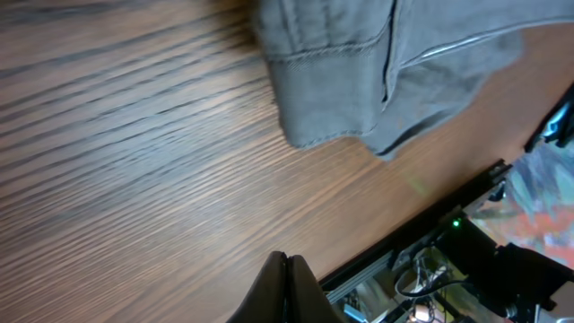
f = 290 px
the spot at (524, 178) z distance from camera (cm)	88.8
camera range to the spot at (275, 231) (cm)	22.6
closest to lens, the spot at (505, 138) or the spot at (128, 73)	spot at (128, 73)
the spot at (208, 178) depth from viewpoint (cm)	15.2
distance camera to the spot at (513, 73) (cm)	26.9
